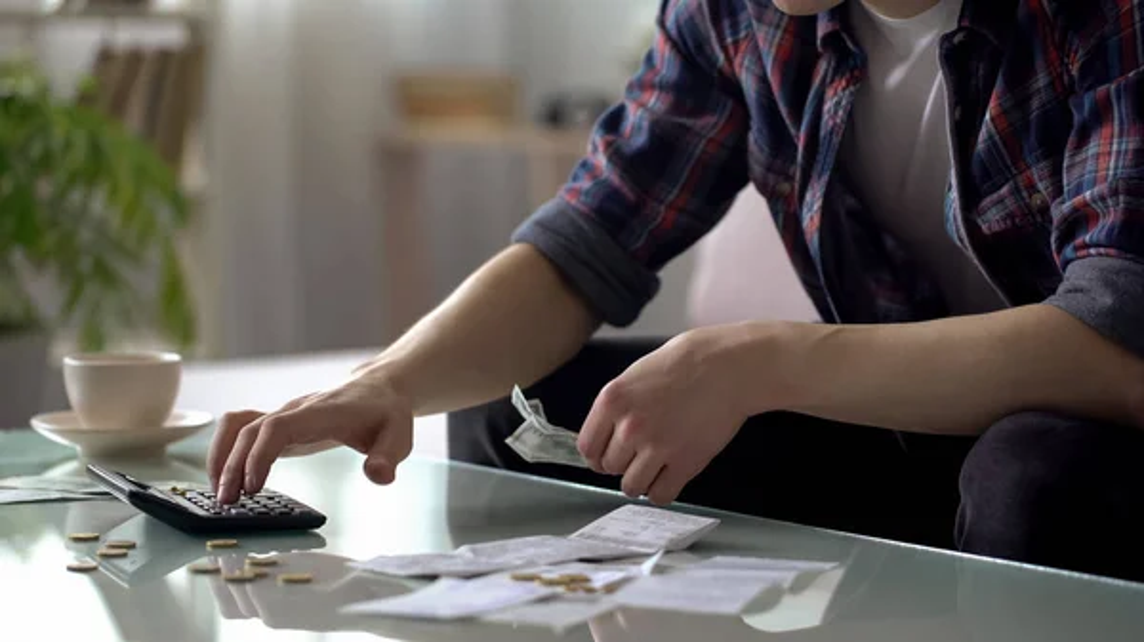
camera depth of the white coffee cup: 7.1 feet
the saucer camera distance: 7.0 feet
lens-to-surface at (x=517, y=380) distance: 7.1 feet
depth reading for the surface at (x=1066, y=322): 6.0 feet
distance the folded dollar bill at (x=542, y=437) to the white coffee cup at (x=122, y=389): 1.5 feet
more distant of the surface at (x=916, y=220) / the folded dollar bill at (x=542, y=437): the surface at (x=916, y=220)
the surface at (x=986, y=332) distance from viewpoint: 6.1 feet
